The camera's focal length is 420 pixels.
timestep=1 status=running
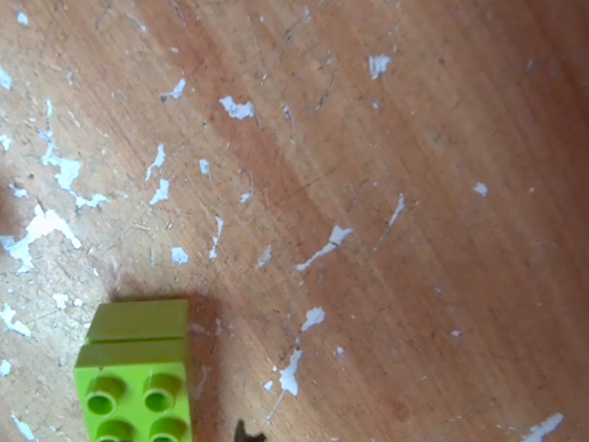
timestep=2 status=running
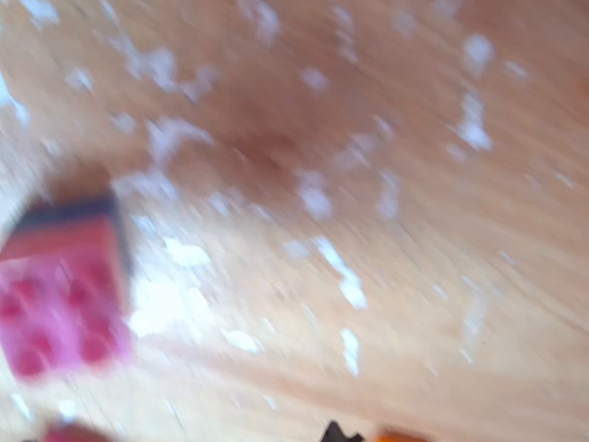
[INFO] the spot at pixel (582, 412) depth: 24 cm
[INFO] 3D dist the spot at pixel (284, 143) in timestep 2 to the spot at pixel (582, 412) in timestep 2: 20 cm
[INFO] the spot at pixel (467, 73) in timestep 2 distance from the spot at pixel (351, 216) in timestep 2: 5 cm
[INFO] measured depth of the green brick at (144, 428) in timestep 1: 11 cm
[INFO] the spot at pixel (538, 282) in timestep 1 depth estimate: 16 cm
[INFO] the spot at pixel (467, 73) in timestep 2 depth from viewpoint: 15 cm
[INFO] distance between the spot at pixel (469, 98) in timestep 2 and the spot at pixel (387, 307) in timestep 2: 7 cm
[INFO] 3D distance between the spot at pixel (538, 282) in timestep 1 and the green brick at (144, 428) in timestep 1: 14 cm
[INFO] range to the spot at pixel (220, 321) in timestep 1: 15 cm
